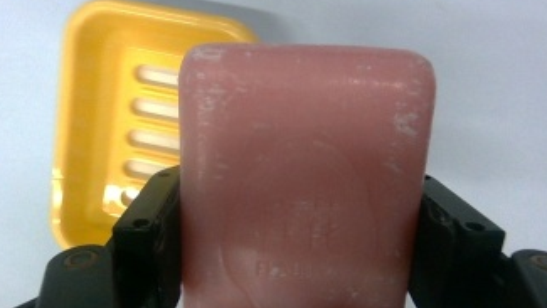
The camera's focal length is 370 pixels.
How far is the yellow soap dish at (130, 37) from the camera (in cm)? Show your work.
Actual size ≈ 11.6 cm
Edge pixels: (50, 207), (175, 9)
Size in the image = √((175 − 50)² + (207 − 9)²) = 234 px
Depth = focal length × actual size / size in the image = 370 × 11.6 / 234 = 18.3 cm
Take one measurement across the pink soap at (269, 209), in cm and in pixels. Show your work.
Actual size ≈ 4.6 cm
Edge pixels: (182, 208), (416, 213)
Size in the image = √((416 − 182)² + (213 − 208)²) = 234 px
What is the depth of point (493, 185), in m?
0.205
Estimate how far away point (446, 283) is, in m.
0.066
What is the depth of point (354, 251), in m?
0.070
